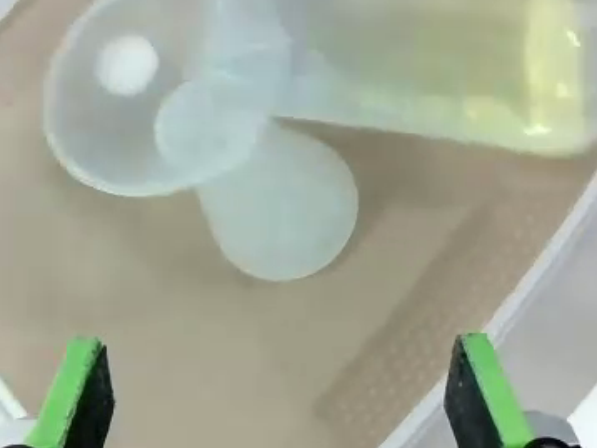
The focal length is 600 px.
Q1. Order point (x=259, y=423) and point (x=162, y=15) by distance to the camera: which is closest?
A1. It looks like point (x=162, y=15) is nearer.

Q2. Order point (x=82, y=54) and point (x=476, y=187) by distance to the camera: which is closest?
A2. It looks like point (x=82, y=54) is nearer.

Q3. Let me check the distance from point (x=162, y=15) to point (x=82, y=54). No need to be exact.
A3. roughly 4 centimeters

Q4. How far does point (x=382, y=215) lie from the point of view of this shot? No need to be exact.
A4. I'd say 42 centimeters.

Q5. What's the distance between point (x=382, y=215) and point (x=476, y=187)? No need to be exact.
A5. About 7 centimeters, straight-line.

